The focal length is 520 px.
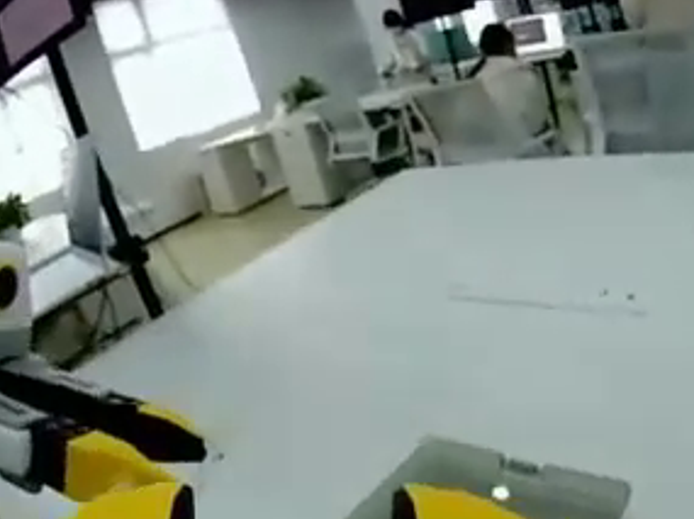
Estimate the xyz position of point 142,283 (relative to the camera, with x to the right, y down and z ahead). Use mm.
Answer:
(-435, 52, 1038)

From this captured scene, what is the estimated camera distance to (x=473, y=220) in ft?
2.86

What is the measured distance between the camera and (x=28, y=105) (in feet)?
13.53

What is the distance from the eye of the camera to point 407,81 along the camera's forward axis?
4.11 meters

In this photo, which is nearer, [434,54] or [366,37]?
[434,54]

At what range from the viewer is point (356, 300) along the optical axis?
71.7 centimetres

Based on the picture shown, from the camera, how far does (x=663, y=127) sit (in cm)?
98.8

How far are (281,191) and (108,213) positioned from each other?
13.819 ft

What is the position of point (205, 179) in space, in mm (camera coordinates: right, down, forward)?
(-1398, -806, 4955)

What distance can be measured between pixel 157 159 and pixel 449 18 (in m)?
3.19

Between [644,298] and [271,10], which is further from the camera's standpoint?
[271,10]

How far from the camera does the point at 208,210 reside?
5.31 m

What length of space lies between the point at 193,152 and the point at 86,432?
5.44m

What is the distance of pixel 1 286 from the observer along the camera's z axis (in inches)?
8.52

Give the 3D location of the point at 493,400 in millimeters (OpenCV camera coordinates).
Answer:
(133, 126, 439)

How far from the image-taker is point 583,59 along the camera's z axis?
1550mm

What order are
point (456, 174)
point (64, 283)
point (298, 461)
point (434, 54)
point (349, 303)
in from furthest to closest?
point (434, 54)
point (456, 174)
point (64, 283)
point (349, 303)
point (298, 461)

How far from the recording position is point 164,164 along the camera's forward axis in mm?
5033

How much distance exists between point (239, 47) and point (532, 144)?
4594 millimetres

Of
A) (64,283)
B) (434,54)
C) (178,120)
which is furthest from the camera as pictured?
(178,120)

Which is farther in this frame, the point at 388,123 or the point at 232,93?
the point at 232,93

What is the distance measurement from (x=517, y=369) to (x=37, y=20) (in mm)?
866

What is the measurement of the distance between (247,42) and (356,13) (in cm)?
165.8
